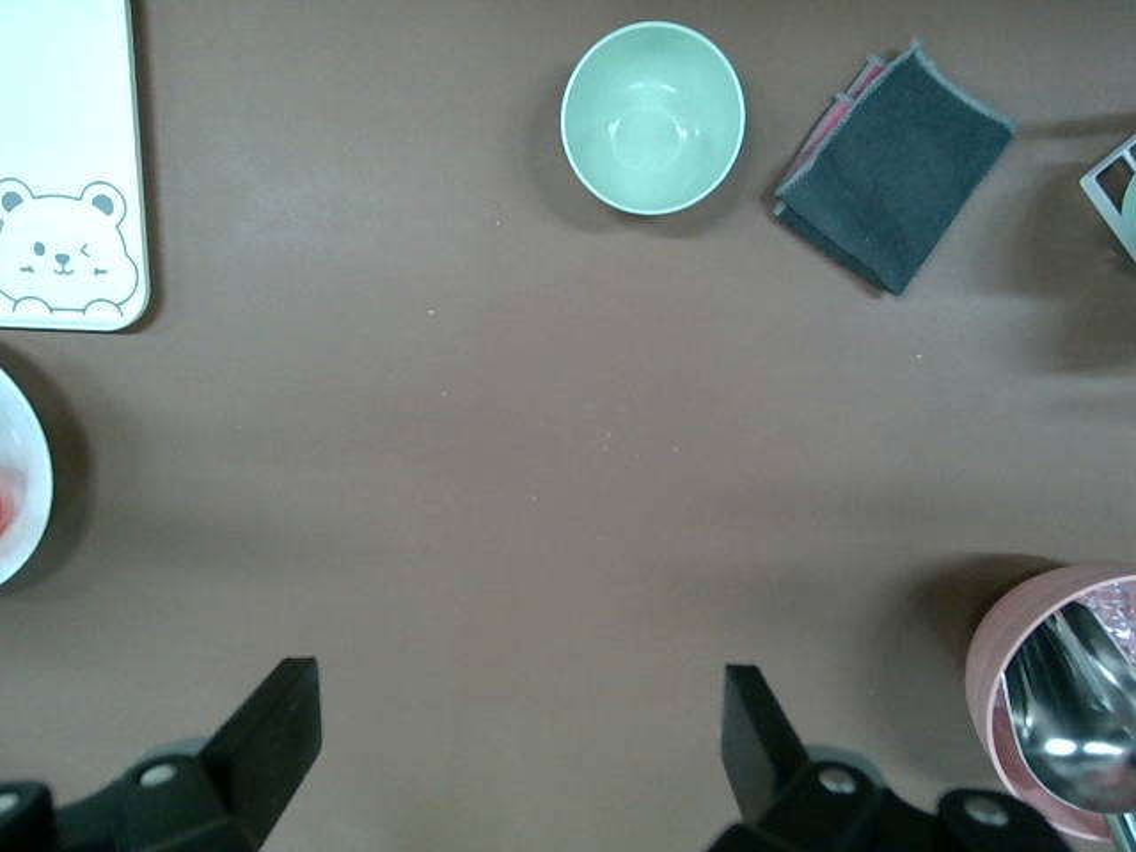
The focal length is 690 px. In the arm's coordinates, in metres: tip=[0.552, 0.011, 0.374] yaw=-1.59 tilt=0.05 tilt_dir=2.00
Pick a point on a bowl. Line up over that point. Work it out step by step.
Bowl: pixel (652, 110)
Where the gripper would land: (574, 439)
Offset right in the picture ≈ 0.059 m
Offset up in the picture ≈ 0.236 m
Picture right, in the arm's axes = (cos(yaw), sin(yaw)) = (cos(-1.59), sin(-1.59)) = (-0.019, -1.000)
Picture up, in the arm's axes = (-sin(yaw), cos(yaw)) = (1.000, -0.019)
Move = offset right * picture right + offset up * picture up = 0.059 * (-0.019, -1.000) + 0.236 * (1.000, -0.019) = (0.235, -0.063) m
New position = tip + move = (0.552, 0.011) + (0.235, -0.063) = (0.787, -0.052) m
Distance to move = sqrt(0.235^2 + (-0.063)^2) = 0.243 m
Lined up before moving (within 0.02 m)? 0.243 >= 0.02, so no
